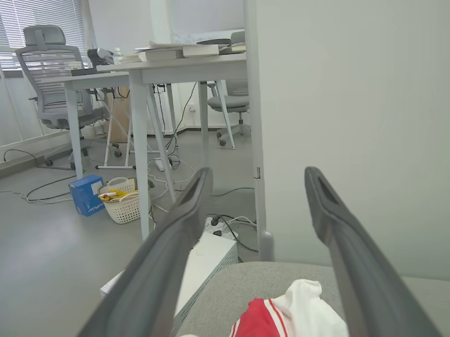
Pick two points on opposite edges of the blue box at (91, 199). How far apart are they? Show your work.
Actual size ≈ 21.5 cm
Edge pixels: (83, 177), (96, 212)
Size in the image = √((96 − 83)² + (212 − 177)²) = 37 px
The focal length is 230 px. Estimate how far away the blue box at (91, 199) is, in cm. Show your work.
Depth = focal length × actual size / size in the image = 230 × 21.5 / 37 = 133.6 cm
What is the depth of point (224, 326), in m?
0.324
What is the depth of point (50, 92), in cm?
191.2
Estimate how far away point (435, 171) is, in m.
0.486
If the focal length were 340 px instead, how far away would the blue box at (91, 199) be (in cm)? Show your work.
Depth = focal length × actual size / size in the image = 340 × 21.5 / 37 = 197.6 cm
